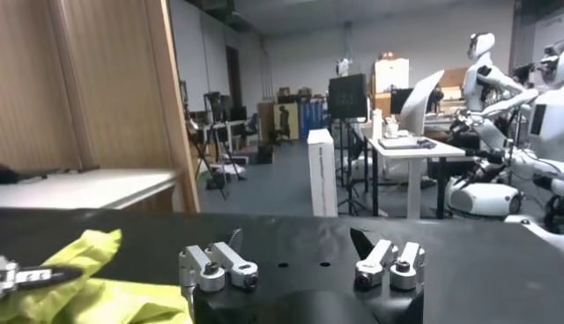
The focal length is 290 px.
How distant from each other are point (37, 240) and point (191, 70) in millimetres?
6389

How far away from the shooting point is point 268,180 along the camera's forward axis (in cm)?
413.6

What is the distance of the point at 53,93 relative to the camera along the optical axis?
6.408ft

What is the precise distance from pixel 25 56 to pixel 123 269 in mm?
2033

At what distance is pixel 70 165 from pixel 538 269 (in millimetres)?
2542

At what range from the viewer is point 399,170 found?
3.611 meters

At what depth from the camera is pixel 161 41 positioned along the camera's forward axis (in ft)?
4.485

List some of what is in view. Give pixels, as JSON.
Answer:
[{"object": "shirt", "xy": [85, 283]}]

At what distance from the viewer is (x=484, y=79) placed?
2.306m

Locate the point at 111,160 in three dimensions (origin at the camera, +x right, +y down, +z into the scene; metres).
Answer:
(-1.026, -0.029, 1.714)

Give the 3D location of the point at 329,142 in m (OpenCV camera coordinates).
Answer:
(0.194, -0.102, 1.281)

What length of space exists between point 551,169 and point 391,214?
1.442 meters

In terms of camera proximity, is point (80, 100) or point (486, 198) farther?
point (486, 198)

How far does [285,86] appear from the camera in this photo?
24.317 ft

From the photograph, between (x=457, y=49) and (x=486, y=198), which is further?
(x=457, y=49)

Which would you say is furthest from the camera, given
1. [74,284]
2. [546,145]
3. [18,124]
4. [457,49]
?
[457,49]

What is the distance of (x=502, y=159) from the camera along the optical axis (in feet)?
4.420

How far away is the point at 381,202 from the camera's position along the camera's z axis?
296.1 cm
